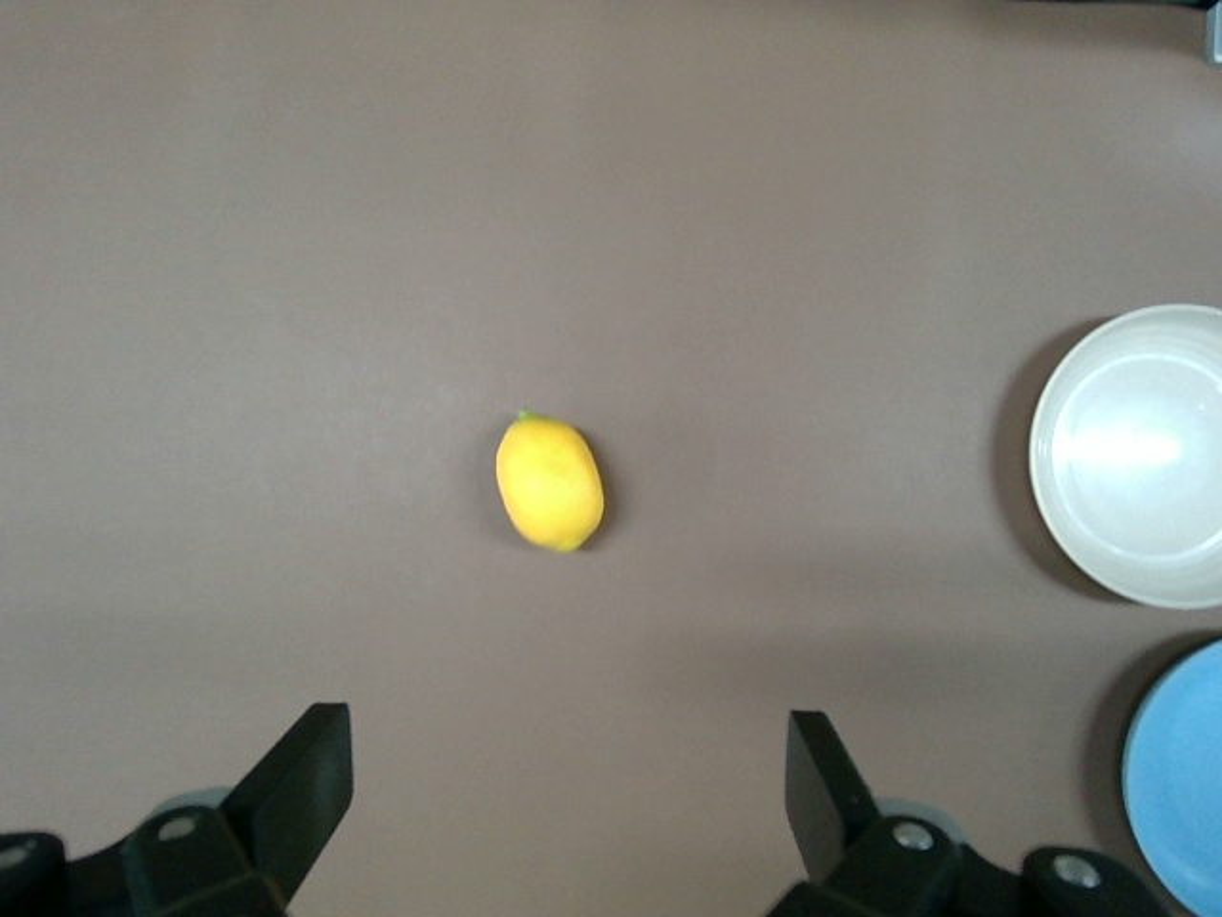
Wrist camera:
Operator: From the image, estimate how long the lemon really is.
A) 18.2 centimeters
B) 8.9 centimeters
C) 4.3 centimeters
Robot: B
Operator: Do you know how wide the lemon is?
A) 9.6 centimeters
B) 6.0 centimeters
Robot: B
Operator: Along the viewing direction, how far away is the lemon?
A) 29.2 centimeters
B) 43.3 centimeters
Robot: B
